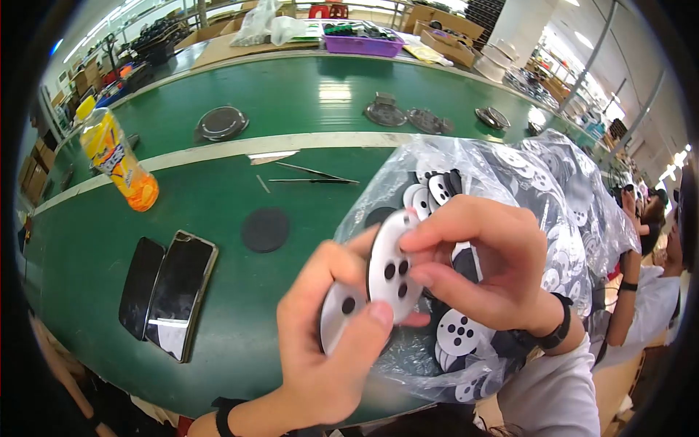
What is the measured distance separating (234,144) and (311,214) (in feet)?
0.667

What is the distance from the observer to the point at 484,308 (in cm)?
10.0

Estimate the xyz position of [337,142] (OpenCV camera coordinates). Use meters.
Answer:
(-0.032, -0.120, 0.360)

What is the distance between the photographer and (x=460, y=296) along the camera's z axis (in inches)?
4.00

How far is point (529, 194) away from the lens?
0.294 meters

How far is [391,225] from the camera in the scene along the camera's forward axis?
0.375ft

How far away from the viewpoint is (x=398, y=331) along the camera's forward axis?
0.750ft

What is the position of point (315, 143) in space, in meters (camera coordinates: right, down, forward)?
(-0.067, -0.119, 0.355)

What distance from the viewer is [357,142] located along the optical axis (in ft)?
1.211

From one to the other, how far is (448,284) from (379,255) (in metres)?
0.039

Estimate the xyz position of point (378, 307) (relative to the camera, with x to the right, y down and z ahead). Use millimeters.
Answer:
(10, 43, 97)

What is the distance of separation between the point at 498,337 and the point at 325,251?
22.9 cm

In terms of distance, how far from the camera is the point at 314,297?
9.7cm

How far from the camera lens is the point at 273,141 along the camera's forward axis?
348mm

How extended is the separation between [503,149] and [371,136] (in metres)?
0.250

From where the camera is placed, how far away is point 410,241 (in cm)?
10.8
